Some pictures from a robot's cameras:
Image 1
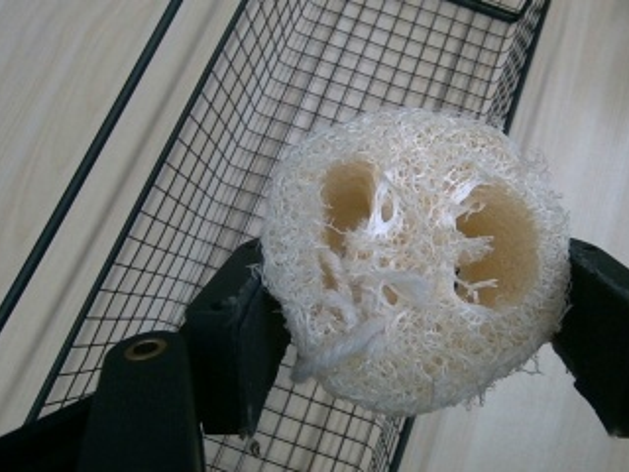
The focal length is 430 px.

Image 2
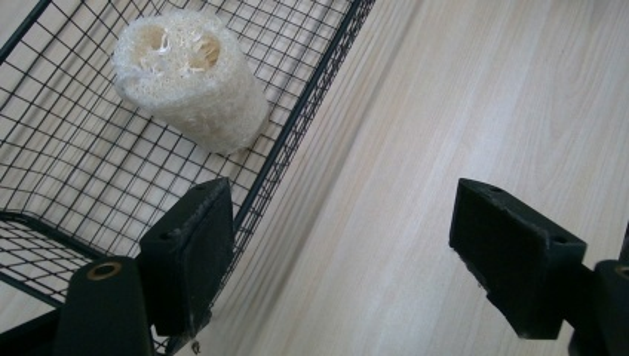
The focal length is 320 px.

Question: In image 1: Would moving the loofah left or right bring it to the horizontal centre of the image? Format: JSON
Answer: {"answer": "left"}

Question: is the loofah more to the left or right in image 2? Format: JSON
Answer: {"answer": "left"}

